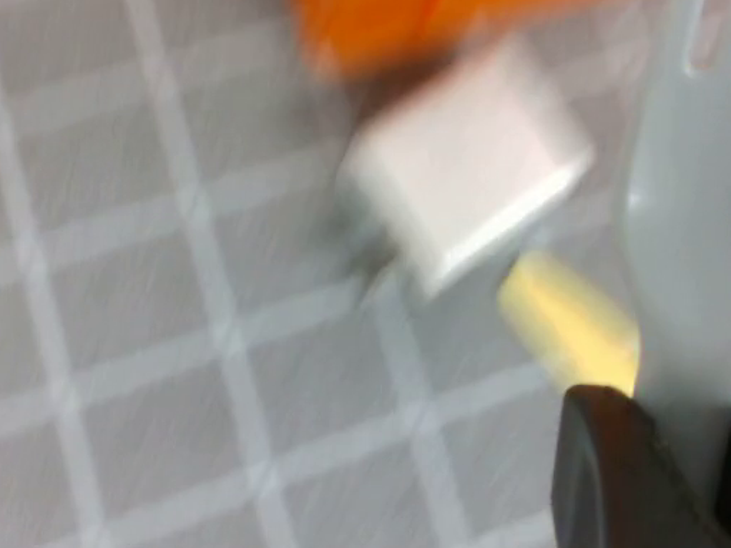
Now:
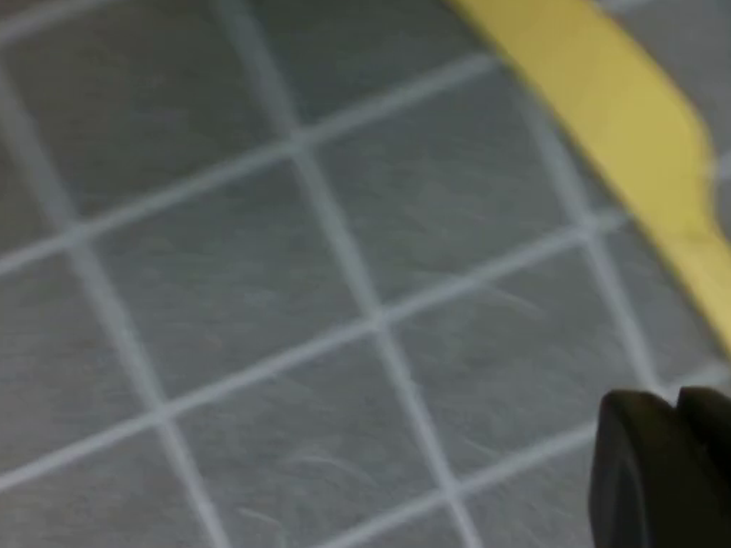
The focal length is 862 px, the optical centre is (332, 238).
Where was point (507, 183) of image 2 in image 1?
hidden
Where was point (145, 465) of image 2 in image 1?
out of view
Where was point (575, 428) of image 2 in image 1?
out of view
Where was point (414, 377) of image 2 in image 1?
out of view
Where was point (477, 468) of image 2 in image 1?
out of view
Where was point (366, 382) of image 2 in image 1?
out of view
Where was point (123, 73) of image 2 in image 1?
[327, 344]
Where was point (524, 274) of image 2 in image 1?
hidden
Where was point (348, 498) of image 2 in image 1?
out of view
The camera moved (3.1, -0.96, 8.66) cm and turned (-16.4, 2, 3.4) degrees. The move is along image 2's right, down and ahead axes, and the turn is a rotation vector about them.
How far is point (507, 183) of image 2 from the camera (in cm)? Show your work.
Same point in image 1: hidden, so can't triangulate
Estimated depth ~ 18.7 cm
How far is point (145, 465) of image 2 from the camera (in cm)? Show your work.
Same point in image 1: out of view, so can't triangulate
Estimated depth ~ 18.2 cm
